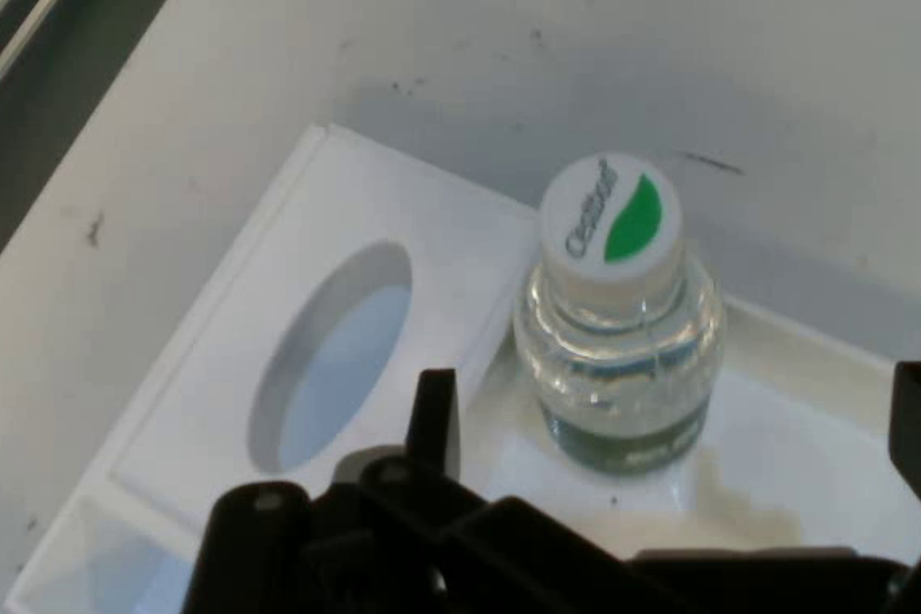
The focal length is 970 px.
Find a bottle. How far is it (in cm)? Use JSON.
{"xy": [620, 324], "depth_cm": 23.4}
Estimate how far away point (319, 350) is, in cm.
40.8
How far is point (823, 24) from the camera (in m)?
0.44
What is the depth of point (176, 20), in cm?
51.6
